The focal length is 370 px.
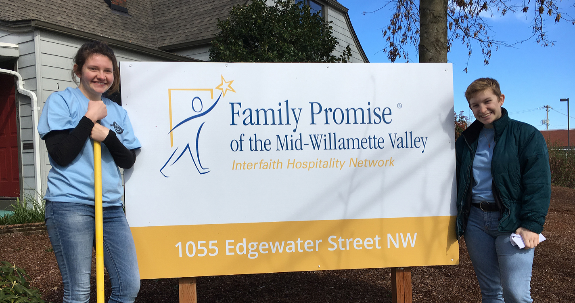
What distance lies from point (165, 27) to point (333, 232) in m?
9.04

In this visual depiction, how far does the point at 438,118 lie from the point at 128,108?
1978mm

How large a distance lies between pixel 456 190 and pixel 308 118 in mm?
1105

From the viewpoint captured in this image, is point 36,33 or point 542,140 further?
point 36,33

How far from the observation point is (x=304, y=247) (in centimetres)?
240

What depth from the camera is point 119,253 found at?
6.53 ft

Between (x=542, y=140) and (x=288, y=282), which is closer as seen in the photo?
(x=542, y=140)

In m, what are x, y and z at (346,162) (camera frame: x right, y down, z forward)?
(0.38, 0.07, 2.41)

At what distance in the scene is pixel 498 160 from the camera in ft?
6.84

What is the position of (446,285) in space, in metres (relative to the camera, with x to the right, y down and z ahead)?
(1.49, 1.25, 3.51)

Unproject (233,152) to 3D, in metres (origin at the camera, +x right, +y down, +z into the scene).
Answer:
(-0.34, 0.00, 2.34)

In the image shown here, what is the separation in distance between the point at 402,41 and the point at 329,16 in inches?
275

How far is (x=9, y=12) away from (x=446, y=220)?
23.9 ft

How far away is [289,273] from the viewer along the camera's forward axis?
3.89 meters

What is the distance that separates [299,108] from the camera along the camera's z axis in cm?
238

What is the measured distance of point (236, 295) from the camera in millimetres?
3354

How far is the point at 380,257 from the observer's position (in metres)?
2.45

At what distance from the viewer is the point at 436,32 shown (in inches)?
146

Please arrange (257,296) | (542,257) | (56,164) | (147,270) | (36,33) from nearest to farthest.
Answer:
1. (56,164)
2. (147,270)
3. (257,296)
4. (542,257)
5. (36,33)

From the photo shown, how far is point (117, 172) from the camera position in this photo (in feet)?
6.74

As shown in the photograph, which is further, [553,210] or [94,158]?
[553,210]

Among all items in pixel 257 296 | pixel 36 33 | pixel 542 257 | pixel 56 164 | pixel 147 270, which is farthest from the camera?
pixel 36 33

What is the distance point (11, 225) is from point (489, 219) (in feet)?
18.6
